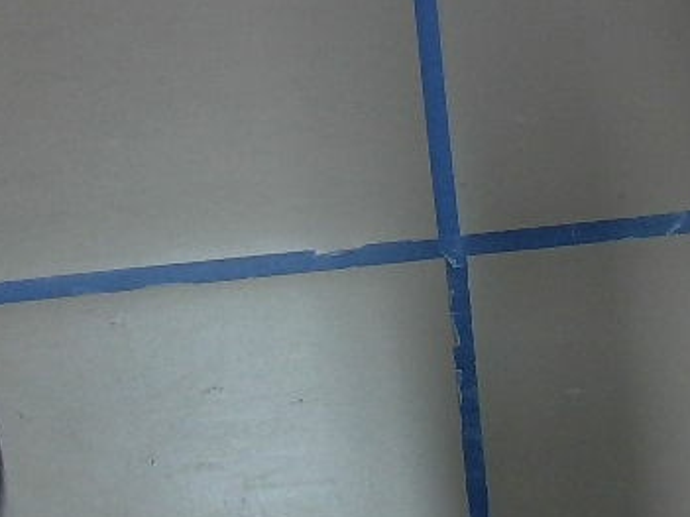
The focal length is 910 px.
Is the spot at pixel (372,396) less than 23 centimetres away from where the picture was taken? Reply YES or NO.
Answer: NO.
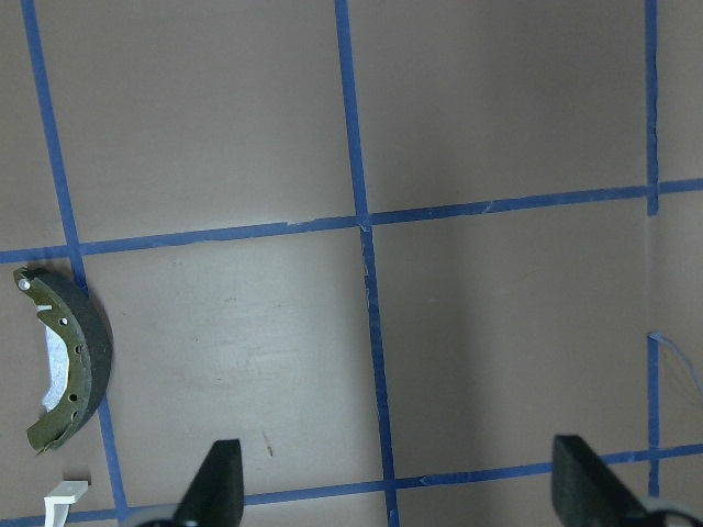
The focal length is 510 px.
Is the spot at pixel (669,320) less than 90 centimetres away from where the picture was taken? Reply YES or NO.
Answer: YES.
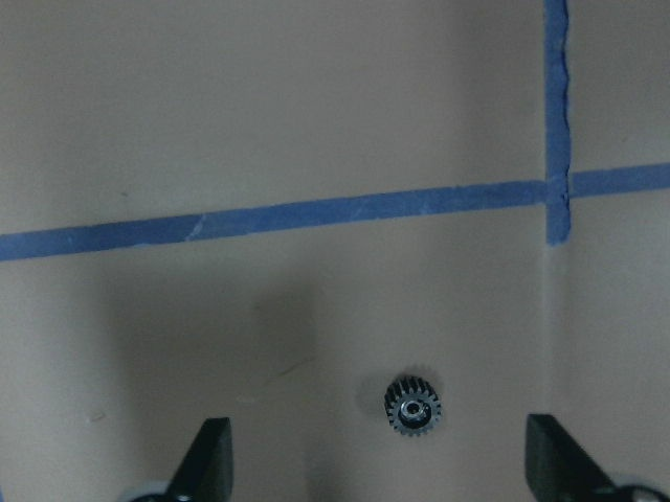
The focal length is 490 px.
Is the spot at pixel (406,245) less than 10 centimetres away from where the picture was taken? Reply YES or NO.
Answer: NO.
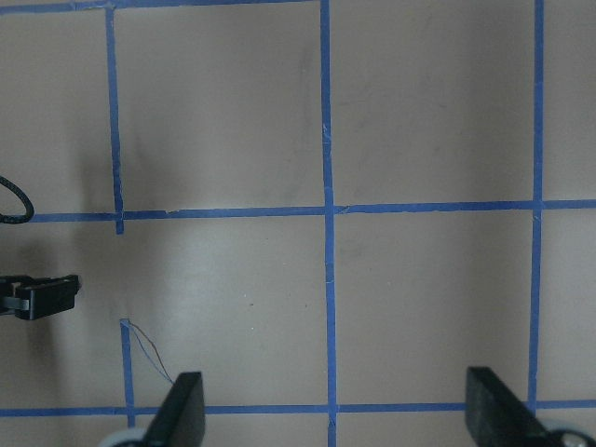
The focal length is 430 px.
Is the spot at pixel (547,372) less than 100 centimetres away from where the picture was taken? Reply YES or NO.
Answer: YES.
